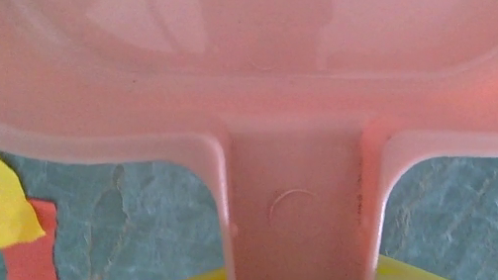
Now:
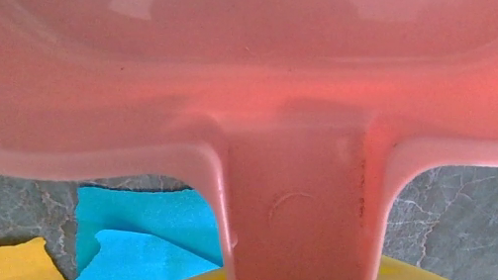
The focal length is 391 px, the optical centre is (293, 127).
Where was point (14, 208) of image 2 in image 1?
out of view
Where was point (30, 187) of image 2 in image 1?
out of view
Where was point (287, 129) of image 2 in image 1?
moved
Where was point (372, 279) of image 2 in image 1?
moved
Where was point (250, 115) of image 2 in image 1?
moved
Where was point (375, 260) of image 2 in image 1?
moved
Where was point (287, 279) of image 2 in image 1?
moved
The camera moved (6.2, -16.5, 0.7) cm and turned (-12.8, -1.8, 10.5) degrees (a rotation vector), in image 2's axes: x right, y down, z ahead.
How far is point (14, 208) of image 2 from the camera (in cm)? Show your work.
Same point in image 1: out of view, so can't triangulate
Depth ≈ 10.4 cm
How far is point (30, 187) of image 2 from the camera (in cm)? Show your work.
Same point in image 1: out of view, so can't triangulate
Depth ≈ 10.1 cm
